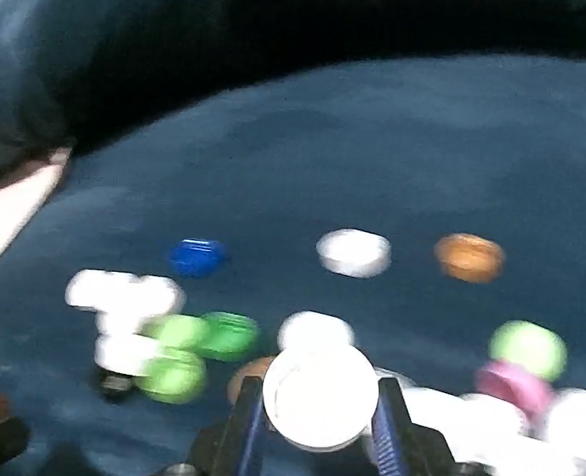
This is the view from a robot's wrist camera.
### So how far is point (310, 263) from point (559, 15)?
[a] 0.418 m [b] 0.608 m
[a]

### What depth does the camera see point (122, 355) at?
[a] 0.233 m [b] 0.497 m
[a]

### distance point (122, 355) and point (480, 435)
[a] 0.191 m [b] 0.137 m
[a]

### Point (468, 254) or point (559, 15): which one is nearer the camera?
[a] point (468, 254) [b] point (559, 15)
[a]

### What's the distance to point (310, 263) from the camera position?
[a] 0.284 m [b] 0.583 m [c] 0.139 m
[a]

